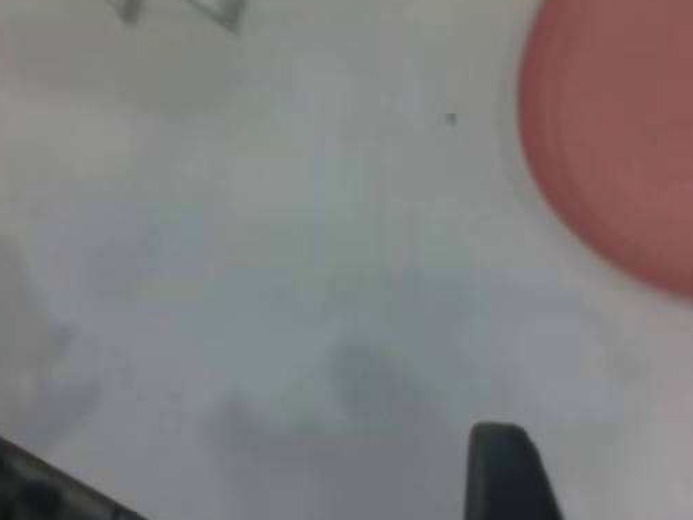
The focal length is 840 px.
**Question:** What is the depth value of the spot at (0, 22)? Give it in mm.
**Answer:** 585 millimetres

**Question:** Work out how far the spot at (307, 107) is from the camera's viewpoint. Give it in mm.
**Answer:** 449 millimetres

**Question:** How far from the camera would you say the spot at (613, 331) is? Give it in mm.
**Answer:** 349 millimetres

